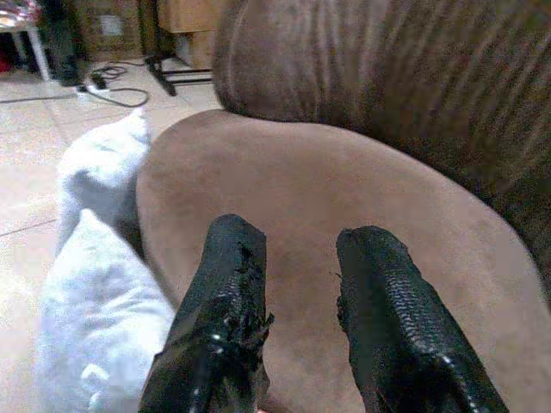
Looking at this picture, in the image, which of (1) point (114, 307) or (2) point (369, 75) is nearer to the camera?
(1) point (114, 307)

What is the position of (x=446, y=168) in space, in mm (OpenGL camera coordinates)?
(320, 68, -655)

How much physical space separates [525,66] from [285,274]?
0.503 metres

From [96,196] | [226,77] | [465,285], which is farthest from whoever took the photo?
[226,77]

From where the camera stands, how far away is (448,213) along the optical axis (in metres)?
0.534

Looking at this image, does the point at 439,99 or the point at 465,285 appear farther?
the point at 439,99

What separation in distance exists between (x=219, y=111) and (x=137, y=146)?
19.2 centimetres

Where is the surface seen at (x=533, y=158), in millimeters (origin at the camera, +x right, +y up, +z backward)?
(393, 70, -531)

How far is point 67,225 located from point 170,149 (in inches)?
8.29

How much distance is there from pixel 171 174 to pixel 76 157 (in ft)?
0.543

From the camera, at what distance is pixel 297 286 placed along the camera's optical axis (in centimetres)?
37.7

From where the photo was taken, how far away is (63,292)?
36.6 cm

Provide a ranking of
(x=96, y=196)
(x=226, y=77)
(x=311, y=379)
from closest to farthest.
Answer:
(x=311, y=379), (x=96, y=196), (x=226, y=77)

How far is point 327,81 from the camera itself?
2.355 ft

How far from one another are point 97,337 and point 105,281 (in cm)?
7.2

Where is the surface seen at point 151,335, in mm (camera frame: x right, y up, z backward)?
(-119, -126, -333)

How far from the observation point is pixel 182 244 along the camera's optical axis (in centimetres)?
43.0

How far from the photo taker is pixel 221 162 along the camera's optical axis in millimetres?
527

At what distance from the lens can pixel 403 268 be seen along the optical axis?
71mm

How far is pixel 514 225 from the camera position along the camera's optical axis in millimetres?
555

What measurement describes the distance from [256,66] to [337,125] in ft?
0.713

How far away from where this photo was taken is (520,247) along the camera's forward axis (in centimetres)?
52.3

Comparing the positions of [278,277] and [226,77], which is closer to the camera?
[278,277]
